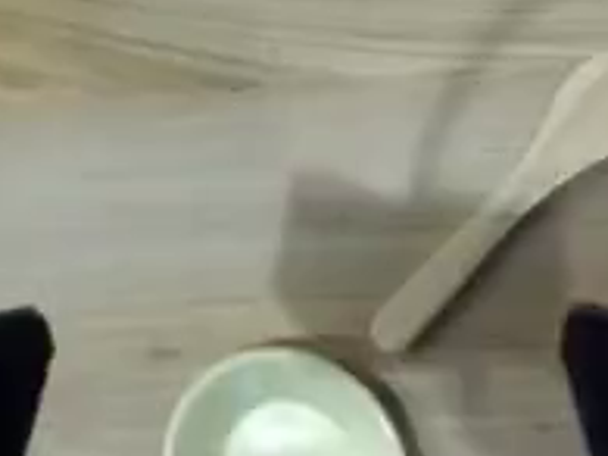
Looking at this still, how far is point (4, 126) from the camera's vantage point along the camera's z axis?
383mm

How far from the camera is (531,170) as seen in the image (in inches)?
12.77

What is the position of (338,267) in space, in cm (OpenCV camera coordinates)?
(1.0, 1.2, 34.6)

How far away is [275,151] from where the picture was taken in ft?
1.150

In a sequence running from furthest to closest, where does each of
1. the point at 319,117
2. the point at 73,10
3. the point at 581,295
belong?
the point at 73,10, the point at 319,117, the point at 581,295

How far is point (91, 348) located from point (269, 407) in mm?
67

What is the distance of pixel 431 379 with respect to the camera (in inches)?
13.31

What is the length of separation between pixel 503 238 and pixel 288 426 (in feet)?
0.286

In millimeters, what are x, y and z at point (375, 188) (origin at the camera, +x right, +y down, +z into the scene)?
(21, -12, 341)

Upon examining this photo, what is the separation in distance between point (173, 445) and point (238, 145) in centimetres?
9.6

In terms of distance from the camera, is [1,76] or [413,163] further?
[1,76]

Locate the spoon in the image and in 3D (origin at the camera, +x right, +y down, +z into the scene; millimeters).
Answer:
(519,198), at (61, -8, 325)

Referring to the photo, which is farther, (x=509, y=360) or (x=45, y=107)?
(x=45, y=107)

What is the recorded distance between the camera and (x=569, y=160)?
1.051 ft

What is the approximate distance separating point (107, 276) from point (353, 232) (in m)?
0.086

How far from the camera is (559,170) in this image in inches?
12.66

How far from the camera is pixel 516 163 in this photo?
32.7cm

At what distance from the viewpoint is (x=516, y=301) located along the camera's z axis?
32.9cm
